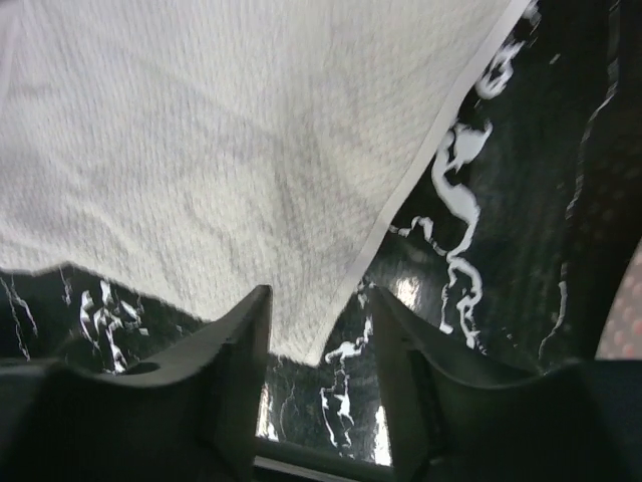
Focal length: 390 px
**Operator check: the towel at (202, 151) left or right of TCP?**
Left.

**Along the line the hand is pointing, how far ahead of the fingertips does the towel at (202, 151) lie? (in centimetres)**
About 9.3 cm.

